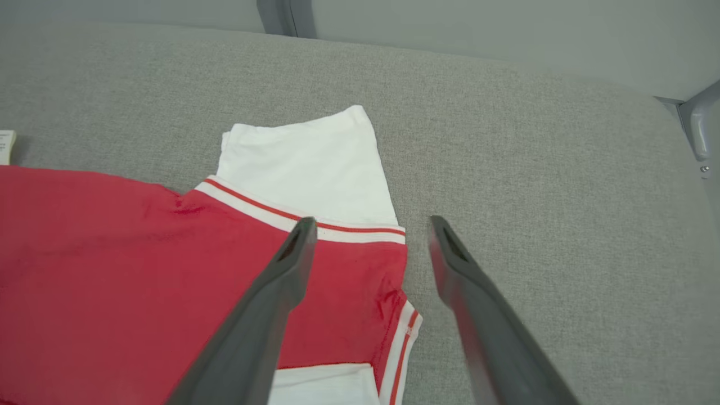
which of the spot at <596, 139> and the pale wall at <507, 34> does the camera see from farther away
The pale wall at <507, 34>.
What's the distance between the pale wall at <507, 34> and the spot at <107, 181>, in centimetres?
65.9 centimetres.
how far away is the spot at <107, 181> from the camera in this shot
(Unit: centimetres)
21.7 centimetres.
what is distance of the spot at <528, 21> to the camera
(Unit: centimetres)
50.0 centimetres.
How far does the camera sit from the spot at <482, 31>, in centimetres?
53.0 centimetres.
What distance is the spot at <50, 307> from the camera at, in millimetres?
188 millimetres.
